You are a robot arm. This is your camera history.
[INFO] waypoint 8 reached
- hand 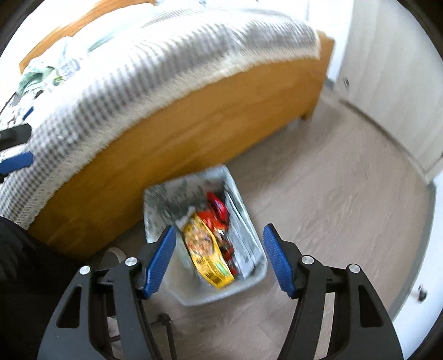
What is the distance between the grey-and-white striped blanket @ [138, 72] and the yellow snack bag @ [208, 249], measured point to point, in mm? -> 404
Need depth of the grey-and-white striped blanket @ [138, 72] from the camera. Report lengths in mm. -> 186
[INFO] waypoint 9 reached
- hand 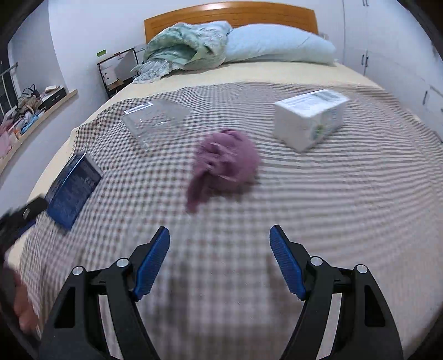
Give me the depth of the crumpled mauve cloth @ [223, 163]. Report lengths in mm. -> 177
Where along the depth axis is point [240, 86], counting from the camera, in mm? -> 473
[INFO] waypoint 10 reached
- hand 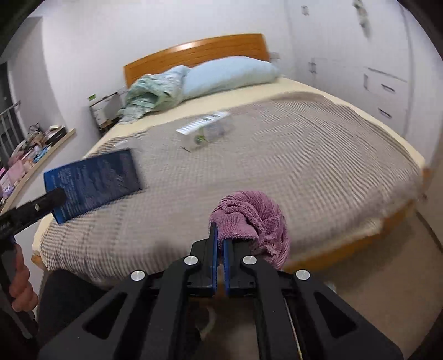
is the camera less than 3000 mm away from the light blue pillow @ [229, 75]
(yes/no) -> yes
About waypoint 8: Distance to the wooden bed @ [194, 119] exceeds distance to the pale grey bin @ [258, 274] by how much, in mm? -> 49
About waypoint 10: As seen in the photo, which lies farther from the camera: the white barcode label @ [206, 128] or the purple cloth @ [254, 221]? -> white barcode label
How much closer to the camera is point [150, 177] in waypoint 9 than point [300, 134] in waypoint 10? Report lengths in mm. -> 278
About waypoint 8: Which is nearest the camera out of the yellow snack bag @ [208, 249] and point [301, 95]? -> yellow snack bag @ [208, 249]
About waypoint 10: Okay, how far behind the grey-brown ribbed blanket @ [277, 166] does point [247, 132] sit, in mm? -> 169
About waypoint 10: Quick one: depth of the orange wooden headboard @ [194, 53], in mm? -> 1452
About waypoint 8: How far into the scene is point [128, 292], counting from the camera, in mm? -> 53
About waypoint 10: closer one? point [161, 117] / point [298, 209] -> point [298, 209]
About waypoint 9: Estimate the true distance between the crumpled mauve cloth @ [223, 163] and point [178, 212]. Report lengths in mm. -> 79
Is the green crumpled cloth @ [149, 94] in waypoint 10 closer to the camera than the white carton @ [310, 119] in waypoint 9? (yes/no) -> no
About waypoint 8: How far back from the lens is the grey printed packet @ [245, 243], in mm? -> 351
